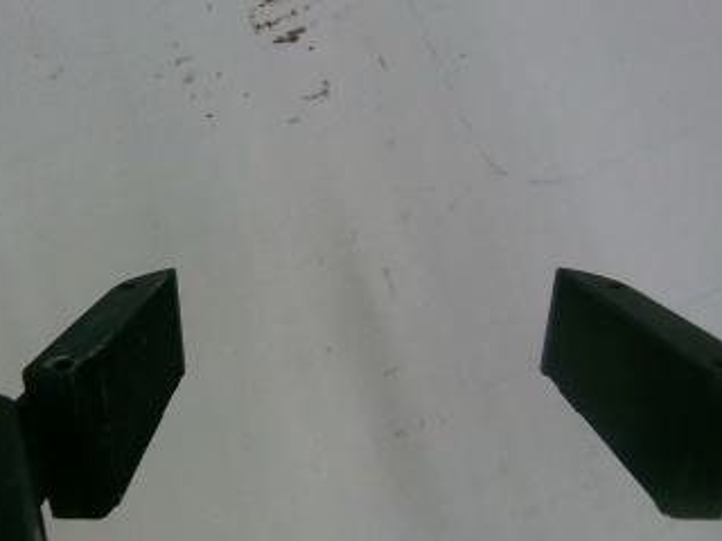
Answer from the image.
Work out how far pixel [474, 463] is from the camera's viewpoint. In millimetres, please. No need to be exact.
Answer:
220 mm.
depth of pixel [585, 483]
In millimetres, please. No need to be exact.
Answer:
221 mm.
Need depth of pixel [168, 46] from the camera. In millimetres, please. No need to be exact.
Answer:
235 mm.
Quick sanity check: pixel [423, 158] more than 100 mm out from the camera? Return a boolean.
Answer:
True
